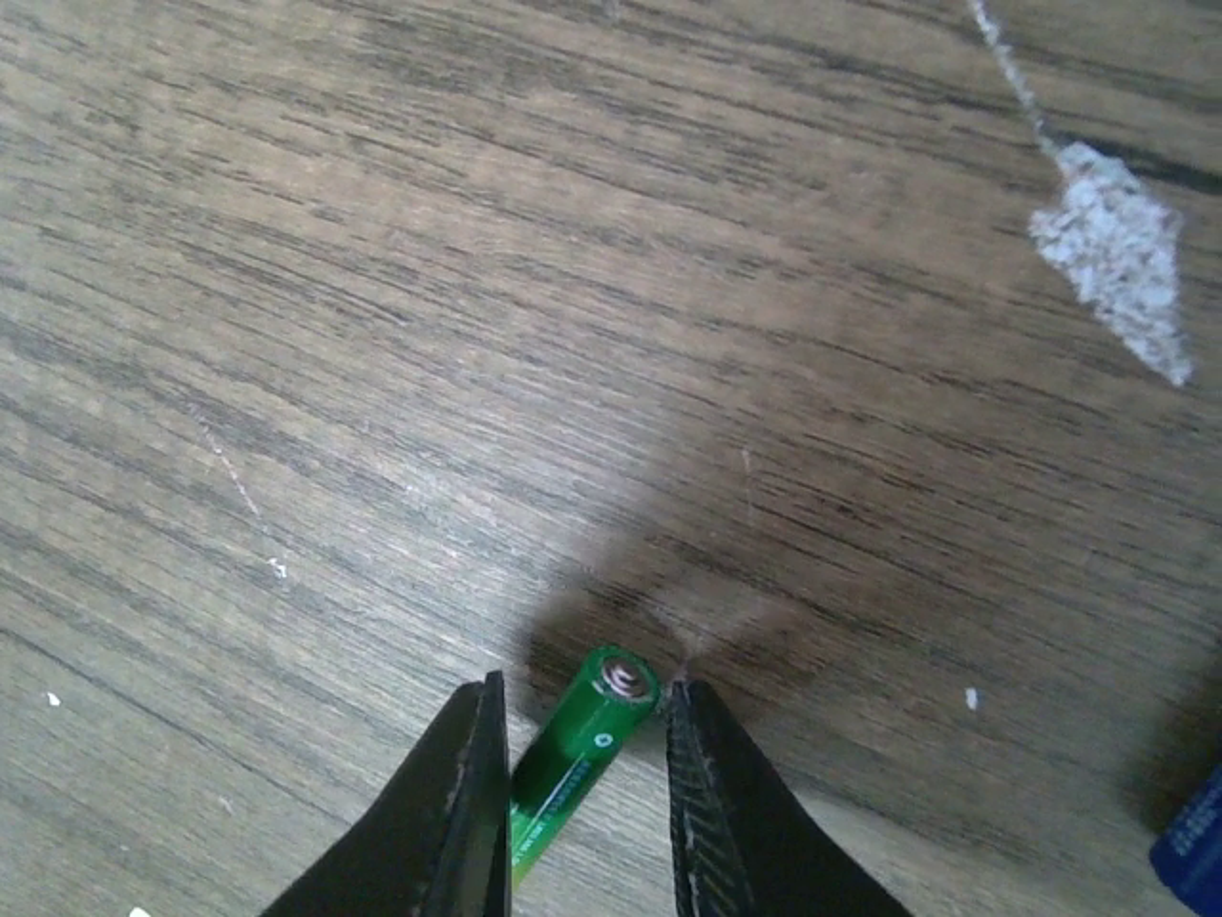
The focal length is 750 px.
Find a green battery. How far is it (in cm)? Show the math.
Location: (579, 749)
Edges: (509, 825), (641, 659)
Apparent size = √((641 − 509)² + (825 − 659)²) = 212 px
Physical size ≈ 2.8 cm
Distance from the camera = focal length × physical size ÷ apparent size = 750 × 2.8 ÷ 212 = 9.9 cm
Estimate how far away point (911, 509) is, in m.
0.081
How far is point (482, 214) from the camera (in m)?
0.087
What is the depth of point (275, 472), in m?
0.107
